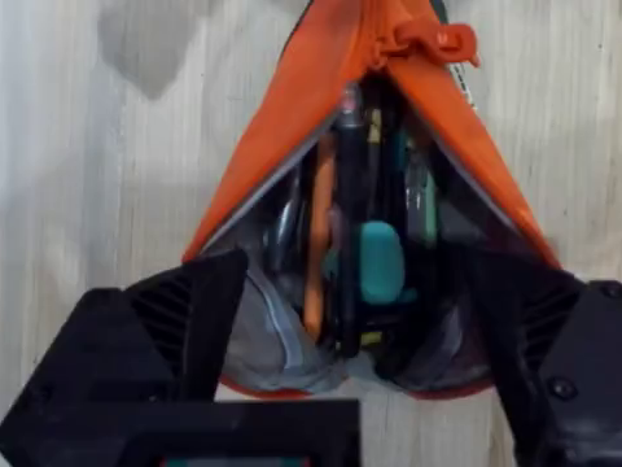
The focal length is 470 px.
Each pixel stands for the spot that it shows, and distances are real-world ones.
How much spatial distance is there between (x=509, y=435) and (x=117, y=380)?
240 mm

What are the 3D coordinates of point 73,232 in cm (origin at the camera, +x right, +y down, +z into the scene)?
(-14.1, -0.1, 29.5)

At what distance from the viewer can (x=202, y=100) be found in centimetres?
28.4

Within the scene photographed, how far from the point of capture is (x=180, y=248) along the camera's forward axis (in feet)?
0.94

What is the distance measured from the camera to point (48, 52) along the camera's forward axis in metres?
0.29

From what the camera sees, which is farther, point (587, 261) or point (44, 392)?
point (587, 261)

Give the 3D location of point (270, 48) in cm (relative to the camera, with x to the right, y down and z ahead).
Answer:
(-2.3, -10.8, 27.8)

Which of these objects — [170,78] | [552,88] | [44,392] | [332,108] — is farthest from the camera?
[170,78]

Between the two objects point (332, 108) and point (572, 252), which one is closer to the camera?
point (332, 108)

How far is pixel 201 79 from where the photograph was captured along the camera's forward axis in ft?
0.93

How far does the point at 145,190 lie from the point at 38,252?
0.247 ft

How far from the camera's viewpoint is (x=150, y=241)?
29.0cm

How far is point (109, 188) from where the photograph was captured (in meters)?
0.29

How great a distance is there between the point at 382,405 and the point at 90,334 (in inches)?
7.62

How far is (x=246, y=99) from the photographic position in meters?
0.28

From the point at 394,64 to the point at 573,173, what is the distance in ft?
0.44

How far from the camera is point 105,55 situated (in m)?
0.29
